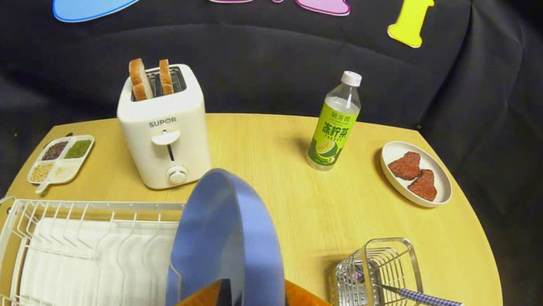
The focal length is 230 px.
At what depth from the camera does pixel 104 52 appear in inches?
16.26

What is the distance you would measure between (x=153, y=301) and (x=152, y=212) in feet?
0.486

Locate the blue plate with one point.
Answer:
(221, 259)

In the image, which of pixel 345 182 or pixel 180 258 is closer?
pixel 180 258

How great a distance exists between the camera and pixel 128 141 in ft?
0.899

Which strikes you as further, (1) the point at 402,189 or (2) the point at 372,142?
(2) the point at 372,142

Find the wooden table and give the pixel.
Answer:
[307, 209]

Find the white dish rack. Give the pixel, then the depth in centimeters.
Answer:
(77, 259), 21.1 centimeters

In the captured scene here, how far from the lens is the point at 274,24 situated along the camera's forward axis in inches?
18.93

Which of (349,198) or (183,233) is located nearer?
(183,233)

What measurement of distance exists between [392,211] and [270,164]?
0.250 meters

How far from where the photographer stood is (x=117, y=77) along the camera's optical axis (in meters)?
0.473

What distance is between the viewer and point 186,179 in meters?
0.344

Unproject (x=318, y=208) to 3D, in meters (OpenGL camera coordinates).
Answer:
(0.076, -0.100, -0.362)

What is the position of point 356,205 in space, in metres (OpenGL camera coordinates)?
(0.149, -0.098, -0.379)

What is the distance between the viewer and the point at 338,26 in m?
0.507

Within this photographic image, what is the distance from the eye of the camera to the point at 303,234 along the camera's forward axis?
0.319 meters

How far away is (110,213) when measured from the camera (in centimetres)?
28.7

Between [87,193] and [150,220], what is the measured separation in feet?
0.518

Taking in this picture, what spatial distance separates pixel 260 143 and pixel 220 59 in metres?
0.261
